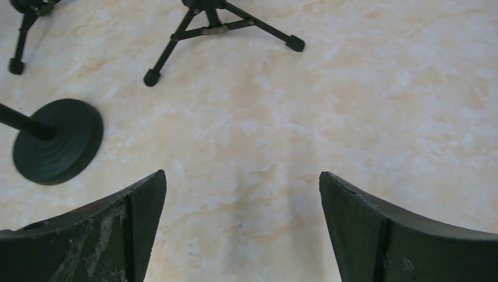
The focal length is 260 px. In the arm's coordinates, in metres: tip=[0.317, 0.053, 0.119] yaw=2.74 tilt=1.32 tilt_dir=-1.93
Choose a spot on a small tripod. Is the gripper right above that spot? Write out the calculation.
Small tripod: pixel (253, 20)
Going straight down, the gripper lands at: (263, 210)
Error right in the image ≈ 0.000 m
Error up in the image ≈ 0.204 m
Image right, in the arm's axes = (cos(yaw), sin(yaw)) = (cos(2.74), sin(2.74)) = (-0.920, 0.391)
Image up, in the arm's axes = (-sin(yaw), cos(yaw)) = (-0.391, -0.920)
Move = error right × image right + error up × image up = 0.000 × (-0.920, 0.391) + 0.204 × (-0.391, -0.920) = (-0.080, -0.188) m
New position = tip + move = (0.317, 0.053) + (-0.080, -0.188) = (0.237, -0.135) m
Length of the move = √((-0.080)² + (-0.188)²) = 0.204 m
Lined up (within 0.02 m)? 0.204 ≥ 0.02, so no
